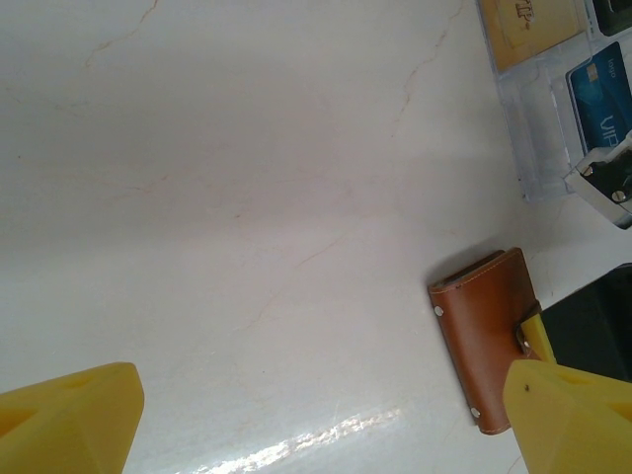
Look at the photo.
What about the blue credit card at (600, 98), within 500 millimetres of the jaw tips? Answer: yes
